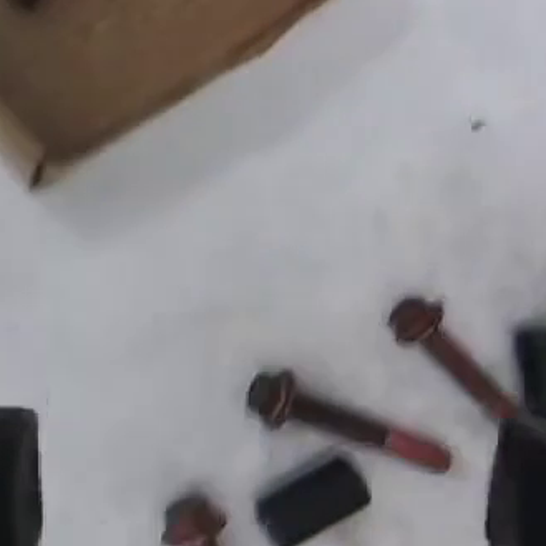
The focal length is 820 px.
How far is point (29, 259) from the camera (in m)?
0.249
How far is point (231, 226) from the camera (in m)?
0.270
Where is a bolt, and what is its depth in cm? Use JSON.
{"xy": [351, 422], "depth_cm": 26.2}
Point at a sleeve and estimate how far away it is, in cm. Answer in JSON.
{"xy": [312, 500], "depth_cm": 24.8}
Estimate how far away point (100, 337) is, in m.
0.252
